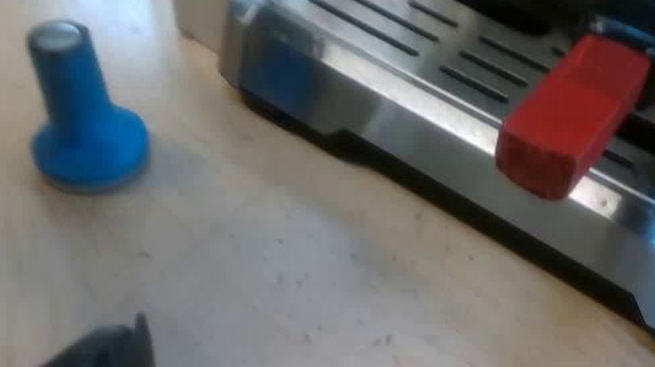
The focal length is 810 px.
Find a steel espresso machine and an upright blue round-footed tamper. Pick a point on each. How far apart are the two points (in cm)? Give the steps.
Steel espresso machine: pixel (427, 131), depth: about 34.8 cm
Upright blue round-footed tamper: pixel (83, 116), depth: about 35.5 cm
Difference in the image plane: about 14.8 cm
Depth difference = 35.5 - 34.8 = 0.7 cm
Total distance = sqrt(difference in the image plane^2 + depth difference^2) = sqrt(14.8^2 + 0.7^2) = 14.8 cm
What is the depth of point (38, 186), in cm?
37.5
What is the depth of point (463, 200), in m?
0.362
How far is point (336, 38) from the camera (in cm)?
37.4
